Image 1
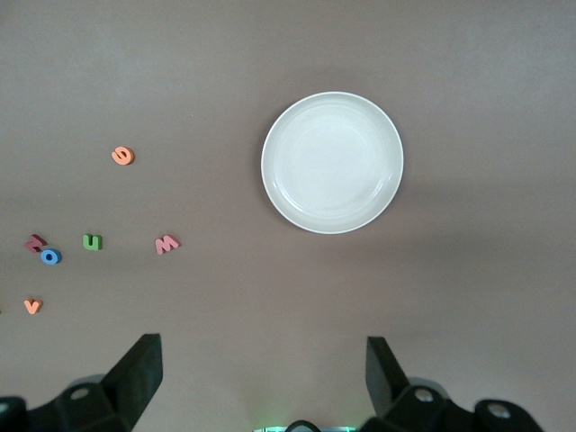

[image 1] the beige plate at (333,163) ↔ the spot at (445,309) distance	311 millimetres
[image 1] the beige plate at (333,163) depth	503 millimetres
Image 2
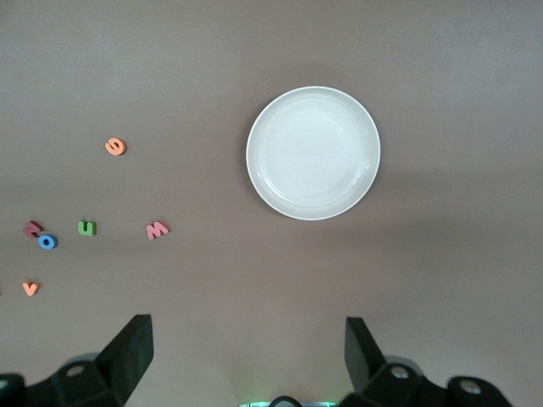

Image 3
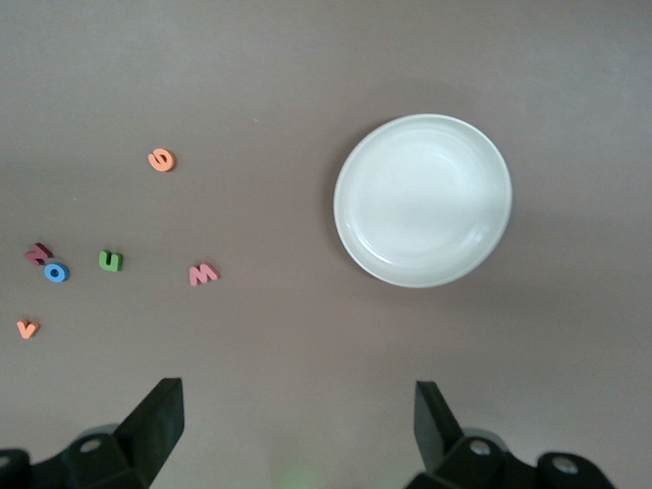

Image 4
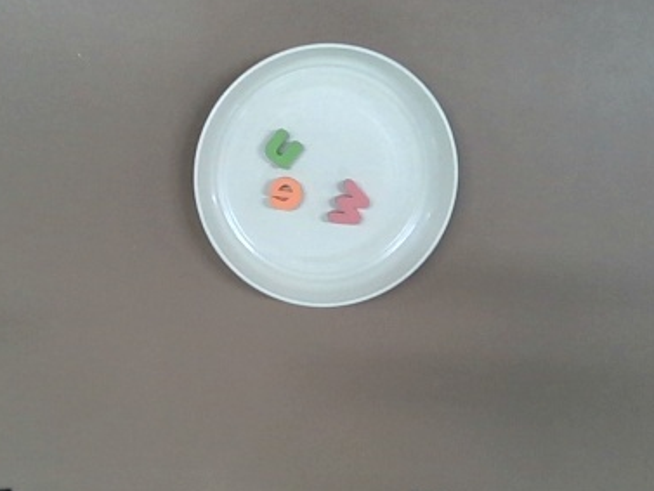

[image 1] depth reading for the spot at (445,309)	577 millimetres
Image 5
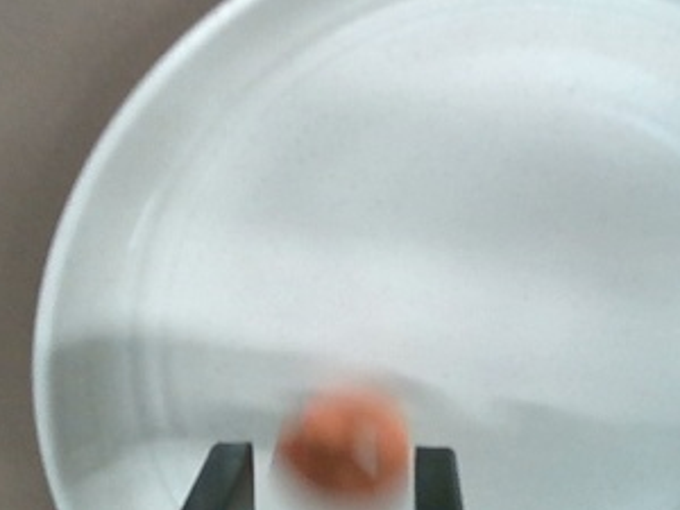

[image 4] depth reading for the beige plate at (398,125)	518 millimetres
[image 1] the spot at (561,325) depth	584 millimetres
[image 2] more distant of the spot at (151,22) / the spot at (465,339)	the spot at (465,339)
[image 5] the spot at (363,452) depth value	187 millimetres
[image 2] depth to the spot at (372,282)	571 millimetres
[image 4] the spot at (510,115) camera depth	534 millimetres
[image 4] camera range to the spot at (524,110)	534 millimetres
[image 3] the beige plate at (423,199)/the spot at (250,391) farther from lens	the spot at (250,391)
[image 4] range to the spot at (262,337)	558 millimetres
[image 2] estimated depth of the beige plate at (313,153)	502 millimetres
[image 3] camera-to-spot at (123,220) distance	476 millimetres
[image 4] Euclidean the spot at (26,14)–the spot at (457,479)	523 millimetres
